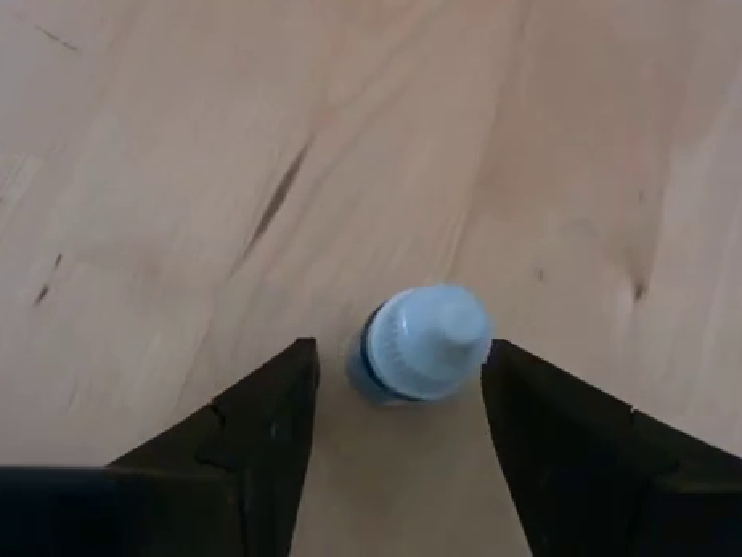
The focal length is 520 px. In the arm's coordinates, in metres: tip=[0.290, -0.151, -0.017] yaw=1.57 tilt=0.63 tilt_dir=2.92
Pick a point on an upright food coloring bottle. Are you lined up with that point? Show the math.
Upright food coloring bottle: pixel (423, 347)
Spot straight below the gripper: (383, 364)
Error right in the image ≈ -0.004 m
Error up in the image ≈ -0.002 m
Image right, in the arm's axes = (cos(yaw), sin(yaw)) = (cos(1.57), sin(1.57)) = (0.001, 1.000)
Image up, in the arm's axes = (-sin(yaw), cos(yaw)) = (-1.000, 0.001)
Move = error right * image right + error up * image up = -0.004 * (0.001, 1.000) + (-0.002) * (-1.000, 0.001) = (0.002, -0.004) m
Target = tip + move = (0.290, -0.151) + (0.002, -0.004) = (0.292, -0.155) m
Length of the move = sqrt(0.002^2 + (-0.004)^2) = 0.004 m
Lined up (within 0.02 m)? 0.004 < 0.02, so yes
